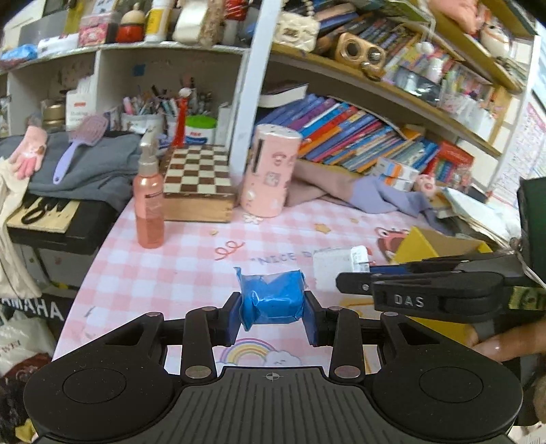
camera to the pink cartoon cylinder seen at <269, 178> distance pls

Maybe 43.7 centimetres.

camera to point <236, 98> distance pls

Maybe 52.5 centimetres.

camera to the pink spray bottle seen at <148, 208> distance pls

Maybe 30.9 centimetres.

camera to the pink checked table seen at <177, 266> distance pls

Maybe 33.9 centimetres.

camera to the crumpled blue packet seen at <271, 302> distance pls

Maybe 13.3 centimetres.

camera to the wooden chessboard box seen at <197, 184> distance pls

Maybe 43.4 centimetres.

